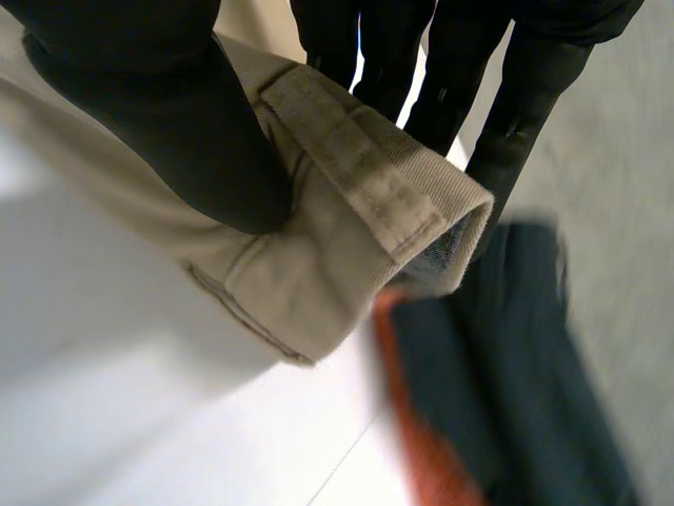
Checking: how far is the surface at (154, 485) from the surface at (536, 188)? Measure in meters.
0.596 meters
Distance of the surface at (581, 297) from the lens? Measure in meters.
0.609 meters
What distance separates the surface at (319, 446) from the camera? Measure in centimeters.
24.4 centimeters
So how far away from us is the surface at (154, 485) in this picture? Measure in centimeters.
17.1 centimeters
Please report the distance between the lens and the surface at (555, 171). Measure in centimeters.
58.0 centimeters
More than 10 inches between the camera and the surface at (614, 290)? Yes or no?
yes
